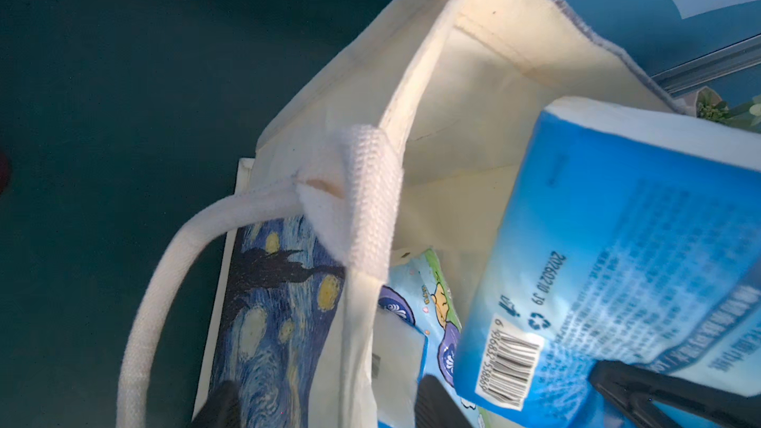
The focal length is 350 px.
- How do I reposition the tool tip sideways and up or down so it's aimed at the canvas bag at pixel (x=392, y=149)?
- Right by 1.8 cm / up by 5.0 cm
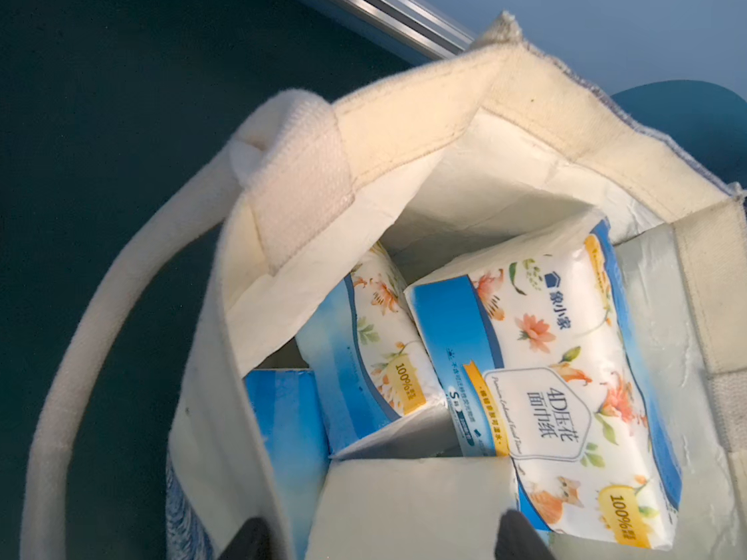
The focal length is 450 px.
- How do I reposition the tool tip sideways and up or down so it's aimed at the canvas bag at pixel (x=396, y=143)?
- Right by 0.3 cm / up by 5.4 cm
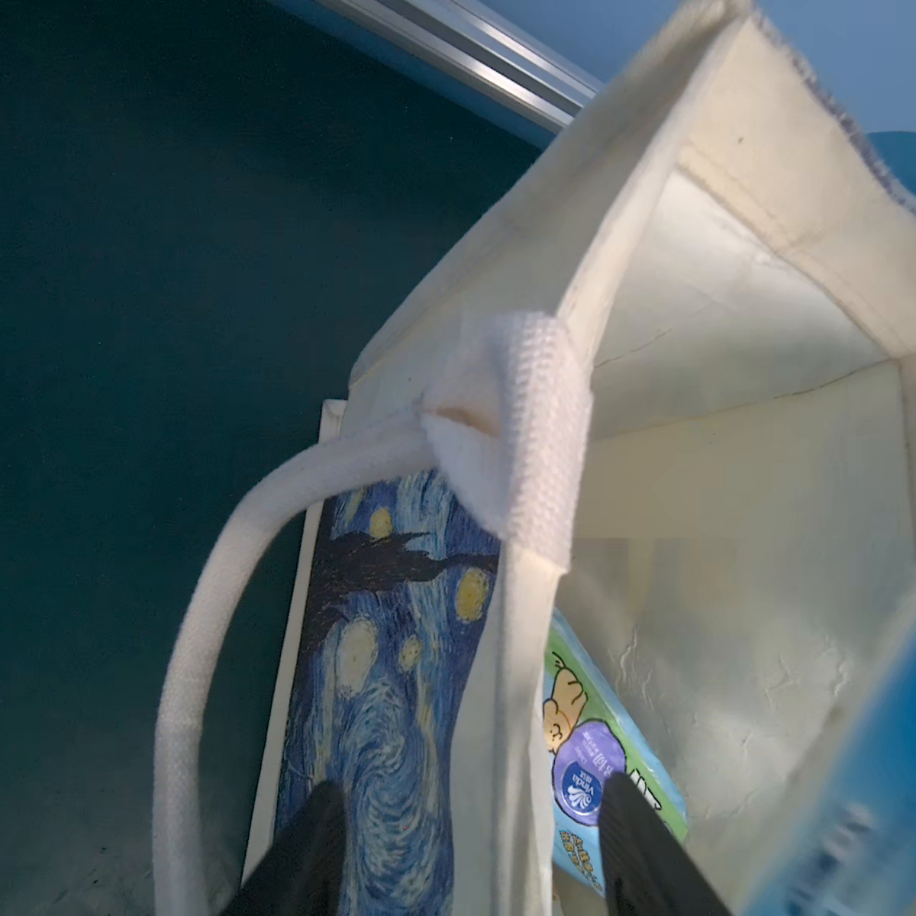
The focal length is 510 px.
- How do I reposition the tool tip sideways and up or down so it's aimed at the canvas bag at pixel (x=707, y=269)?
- Right by 6.6 cm / up by 7.5 cm
